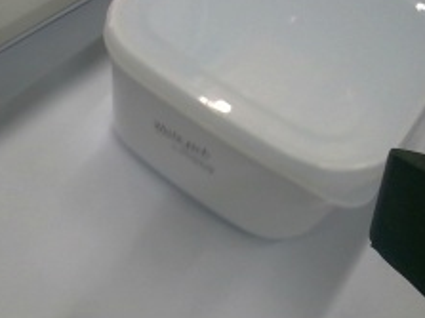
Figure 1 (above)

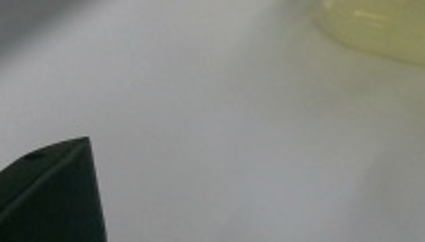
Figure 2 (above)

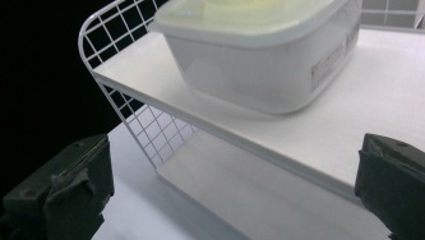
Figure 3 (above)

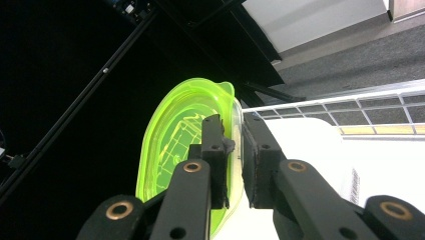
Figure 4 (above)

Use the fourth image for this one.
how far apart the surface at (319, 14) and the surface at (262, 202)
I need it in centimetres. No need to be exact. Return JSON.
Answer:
{"value_cm": 176}
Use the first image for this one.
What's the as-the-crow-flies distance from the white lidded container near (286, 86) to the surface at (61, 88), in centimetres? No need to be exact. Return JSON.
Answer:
{"value_cm": 12}
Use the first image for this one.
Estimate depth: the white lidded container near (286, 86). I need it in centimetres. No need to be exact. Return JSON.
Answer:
{"value_cm": 14}
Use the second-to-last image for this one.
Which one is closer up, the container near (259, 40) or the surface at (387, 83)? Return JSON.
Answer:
{"value": "container near (259, 40)"}
